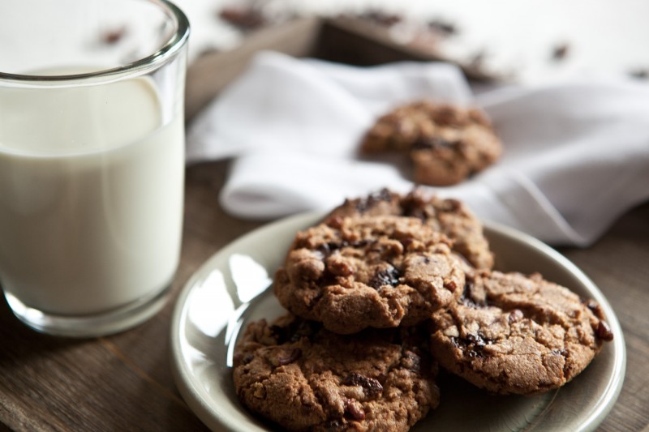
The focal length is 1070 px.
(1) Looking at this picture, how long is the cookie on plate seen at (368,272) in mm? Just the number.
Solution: 69
